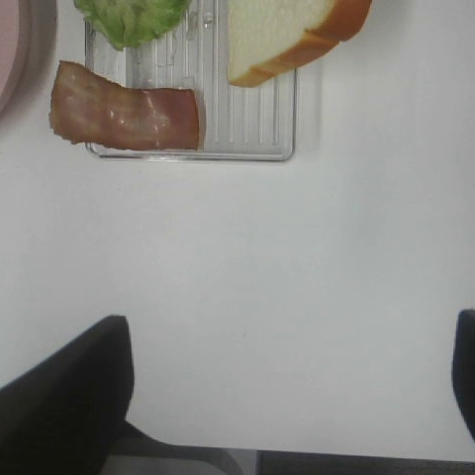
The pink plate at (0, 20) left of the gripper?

yes

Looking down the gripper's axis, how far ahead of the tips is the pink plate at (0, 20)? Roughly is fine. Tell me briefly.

The approach depth from the fingertips to the pink plate at (0, 20) is about 11 inches.

